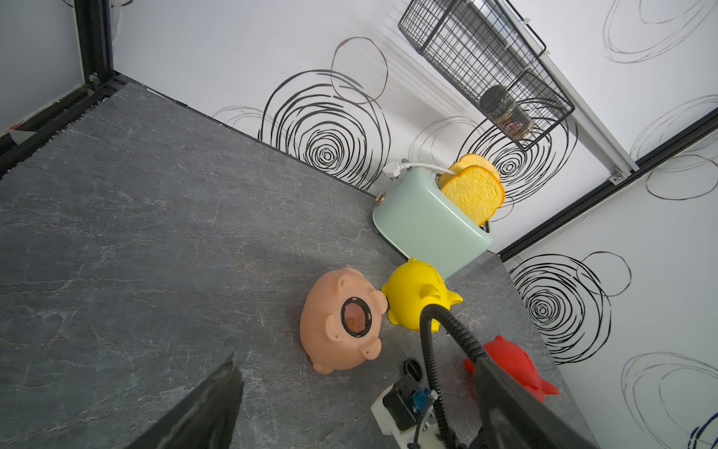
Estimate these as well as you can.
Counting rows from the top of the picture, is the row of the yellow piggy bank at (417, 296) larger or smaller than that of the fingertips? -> Smaller
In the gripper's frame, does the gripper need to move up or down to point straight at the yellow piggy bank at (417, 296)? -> Down
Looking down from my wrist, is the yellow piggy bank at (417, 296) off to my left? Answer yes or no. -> No
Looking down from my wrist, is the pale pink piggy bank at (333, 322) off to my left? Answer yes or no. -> Yes
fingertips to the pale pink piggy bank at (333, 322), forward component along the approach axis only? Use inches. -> About 5.6 in
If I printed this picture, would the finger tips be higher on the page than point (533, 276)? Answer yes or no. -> No
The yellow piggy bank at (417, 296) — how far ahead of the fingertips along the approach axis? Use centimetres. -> About 25.3 cm
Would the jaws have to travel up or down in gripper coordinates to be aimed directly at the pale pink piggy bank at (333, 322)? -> Down
